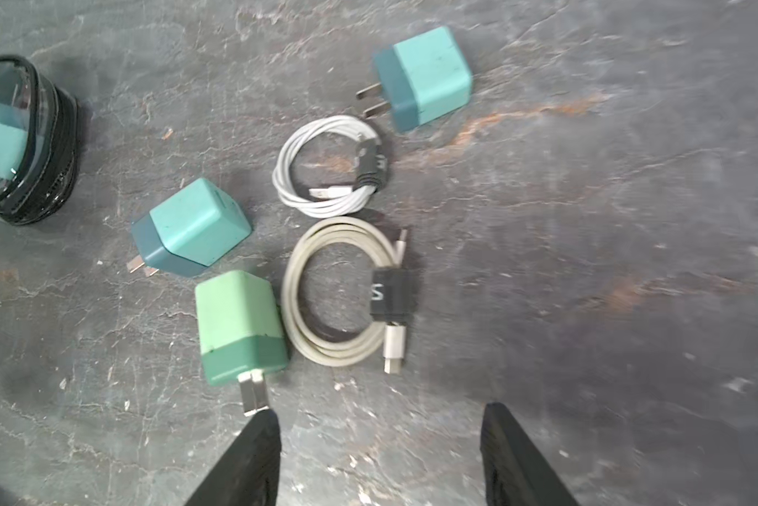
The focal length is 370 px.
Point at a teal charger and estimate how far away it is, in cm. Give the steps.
Pixel: (198, 224)
Edges: (160, 204), (206, 268)
Size in pixels = sqrt((206 - 160)^2 + (268 - 204)^2) = 79 px
Actual size: about 4.2 cm
Distance = focal length * actual size / size in pixels = 370 * 4.2 / 79 = 19.7 cm
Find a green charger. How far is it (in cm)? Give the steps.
Pixel: (242, 335)
Edges: (201, 351), (283, 334)
Size in pixels = sqrt((283 - 201)^2 + (351 - 334)^2) = 84 px
Actual size: about 3.9 cm
Distance = focal length * actual size / size in pixels = 370 * 3.9 / 84 = 17.2 cm
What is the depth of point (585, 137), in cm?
20.7
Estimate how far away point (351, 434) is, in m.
0.19
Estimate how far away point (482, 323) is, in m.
0.19
